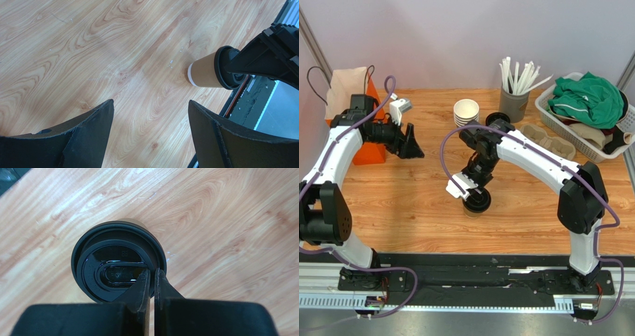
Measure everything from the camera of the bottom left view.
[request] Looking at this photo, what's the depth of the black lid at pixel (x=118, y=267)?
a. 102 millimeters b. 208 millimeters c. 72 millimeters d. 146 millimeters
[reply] d. 146 millimeters
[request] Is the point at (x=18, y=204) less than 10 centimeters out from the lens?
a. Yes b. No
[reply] b. No
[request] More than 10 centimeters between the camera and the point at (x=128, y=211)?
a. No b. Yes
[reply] b. Yes
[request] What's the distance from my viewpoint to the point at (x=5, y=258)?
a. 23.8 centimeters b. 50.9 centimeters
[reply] a. 23.8 centimeters
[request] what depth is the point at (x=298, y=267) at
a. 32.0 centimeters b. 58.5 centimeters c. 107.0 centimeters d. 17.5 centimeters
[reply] a. 32.0 centimeters
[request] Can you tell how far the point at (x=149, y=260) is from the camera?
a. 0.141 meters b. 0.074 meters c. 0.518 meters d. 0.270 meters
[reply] a. 0.141 meters
